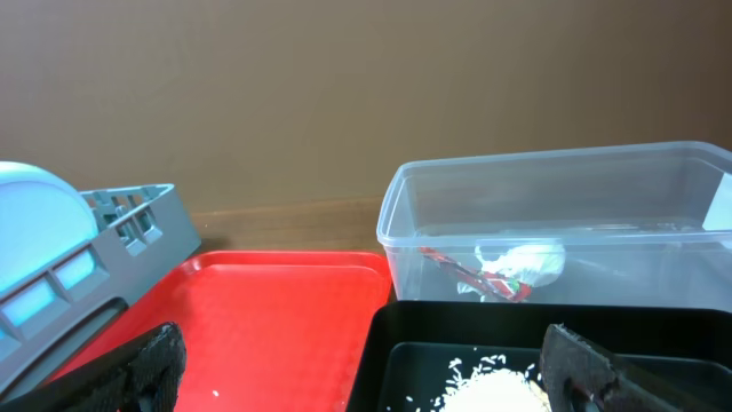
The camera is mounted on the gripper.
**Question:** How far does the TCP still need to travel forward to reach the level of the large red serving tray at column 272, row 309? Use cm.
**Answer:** 25 centimetres.

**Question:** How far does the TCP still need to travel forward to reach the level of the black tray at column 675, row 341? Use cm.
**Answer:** 14 centimetres.

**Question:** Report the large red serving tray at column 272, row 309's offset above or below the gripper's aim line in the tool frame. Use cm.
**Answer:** 20 centimetres down.

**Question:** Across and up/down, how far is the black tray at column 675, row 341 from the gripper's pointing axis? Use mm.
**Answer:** 234 millimetres right and 137 millimetres down.

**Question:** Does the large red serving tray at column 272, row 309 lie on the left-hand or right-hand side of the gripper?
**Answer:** Left.

